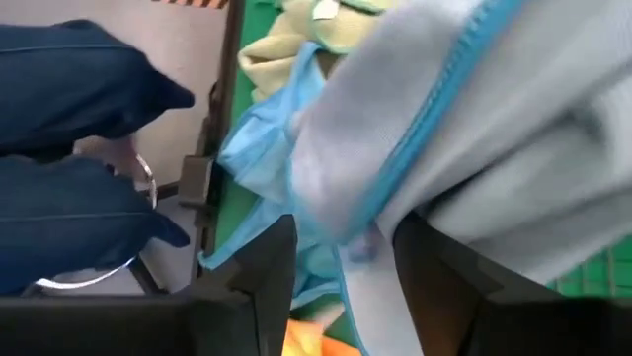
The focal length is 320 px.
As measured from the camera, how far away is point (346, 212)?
0.345 ft

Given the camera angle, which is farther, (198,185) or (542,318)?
(198,185)

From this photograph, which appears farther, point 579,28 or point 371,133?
point 371,133

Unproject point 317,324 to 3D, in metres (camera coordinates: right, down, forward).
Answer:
(0.002, 0.130, 0.283)

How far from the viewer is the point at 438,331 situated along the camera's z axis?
0.077 m

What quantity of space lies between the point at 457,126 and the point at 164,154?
1.212 meters

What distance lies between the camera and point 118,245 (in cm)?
46.2

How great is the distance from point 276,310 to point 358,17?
0.286m

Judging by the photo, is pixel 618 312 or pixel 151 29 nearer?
pixel 618 312

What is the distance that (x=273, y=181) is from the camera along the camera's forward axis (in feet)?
0.863

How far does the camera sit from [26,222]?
39.6cm

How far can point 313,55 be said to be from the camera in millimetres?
288

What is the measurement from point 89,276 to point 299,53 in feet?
3.913

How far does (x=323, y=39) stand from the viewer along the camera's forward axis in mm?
289

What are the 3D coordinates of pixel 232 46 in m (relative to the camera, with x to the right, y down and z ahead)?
(-0.090, -0.144, 0.349)

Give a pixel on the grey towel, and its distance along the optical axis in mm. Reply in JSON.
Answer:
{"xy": [474, 129], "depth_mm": 82}

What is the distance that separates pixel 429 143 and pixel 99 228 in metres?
0.486

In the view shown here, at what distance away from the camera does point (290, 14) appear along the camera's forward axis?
1.018ft
